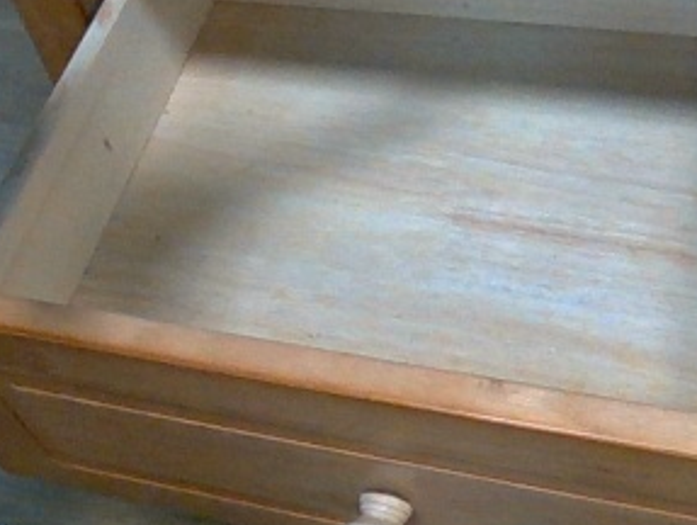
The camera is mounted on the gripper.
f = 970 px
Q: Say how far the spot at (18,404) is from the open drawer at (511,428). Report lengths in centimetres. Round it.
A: approx 18 centimetres
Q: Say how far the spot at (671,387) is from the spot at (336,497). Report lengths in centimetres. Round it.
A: approx 14 centimetres
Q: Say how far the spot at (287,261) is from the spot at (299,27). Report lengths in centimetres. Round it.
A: approx 14 centimetres
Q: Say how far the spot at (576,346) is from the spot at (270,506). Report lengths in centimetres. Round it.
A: approx 14 centimetres
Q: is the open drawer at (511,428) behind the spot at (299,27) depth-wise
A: No
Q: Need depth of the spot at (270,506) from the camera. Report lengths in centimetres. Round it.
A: Looks like 36 centimetres.
